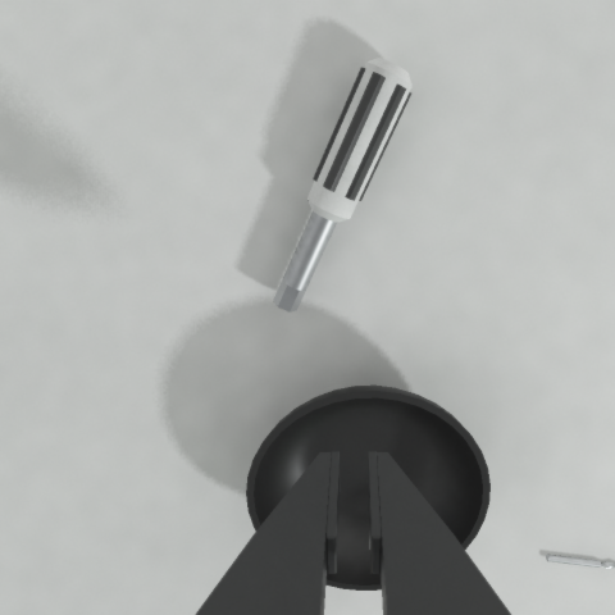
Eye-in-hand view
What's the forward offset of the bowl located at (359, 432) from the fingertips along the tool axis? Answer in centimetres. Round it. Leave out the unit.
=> 7
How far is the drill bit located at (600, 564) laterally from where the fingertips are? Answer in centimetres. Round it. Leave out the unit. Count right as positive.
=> 12
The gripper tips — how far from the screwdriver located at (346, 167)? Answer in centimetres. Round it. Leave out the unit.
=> 10
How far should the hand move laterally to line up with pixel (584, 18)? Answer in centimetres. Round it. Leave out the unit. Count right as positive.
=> 8
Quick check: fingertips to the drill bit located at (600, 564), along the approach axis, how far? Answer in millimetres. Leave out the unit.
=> 71
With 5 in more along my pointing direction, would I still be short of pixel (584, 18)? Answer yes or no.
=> no
